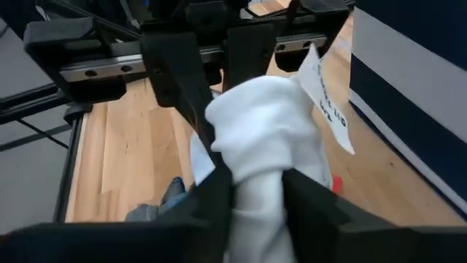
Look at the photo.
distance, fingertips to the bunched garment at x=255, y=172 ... 19 millimeters
